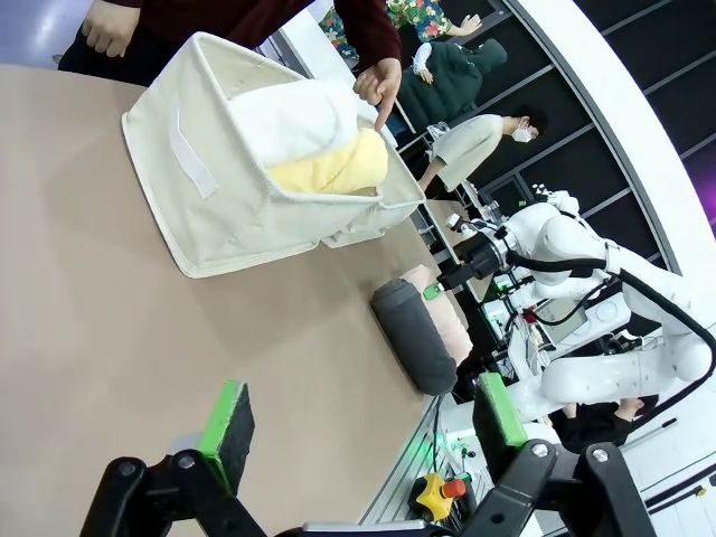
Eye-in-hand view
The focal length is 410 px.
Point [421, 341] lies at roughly 0.6 m from the camera.
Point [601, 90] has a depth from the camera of 3.2 m.
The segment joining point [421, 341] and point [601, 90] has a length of 3.9 m.
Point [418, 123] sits 2.5 m from the camera.
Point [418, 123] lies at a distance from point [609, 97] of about 2.3 m.
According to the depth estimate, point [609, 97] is 3.2 m from the camera.
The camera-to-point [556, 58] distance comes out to 3.3 m.
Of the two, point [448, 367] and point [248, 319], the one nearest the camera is point [248, 319].
